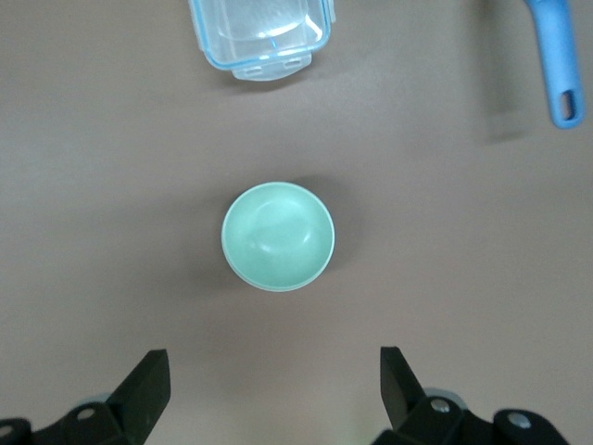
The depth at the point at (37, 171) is 0.459 meters.
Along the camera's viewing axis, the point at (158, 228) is 0.476 meters out.
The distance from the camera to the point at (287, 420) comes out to 0.541 meters.
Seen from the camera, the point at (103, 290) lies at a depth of 0.499 meters.
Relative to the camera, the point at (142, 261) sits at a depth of 0.488 meters.
